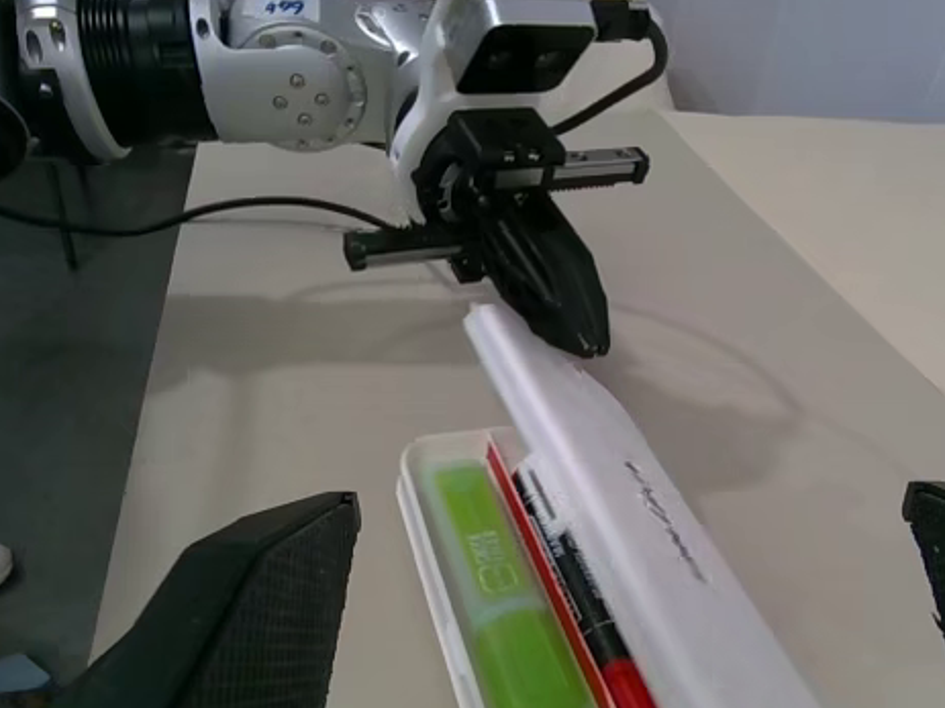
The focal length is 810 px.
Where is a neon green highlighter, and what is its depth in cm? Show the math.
Location: (529, 678)
Opposite edges: (464, 612), (537, 586)
Size in pixels = sqrt((537 - 464)^2 + (612 - 586)^2) = 77 px
Real size: about 2.5 cm
Distance from the camera = focal length * real size / size in pixels = 810 * 2.5 / 77 = 26.3 cm
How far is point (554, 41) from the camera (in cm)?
26.9
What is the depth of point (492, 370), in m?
0.29
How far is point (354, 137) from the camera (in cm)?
34.5
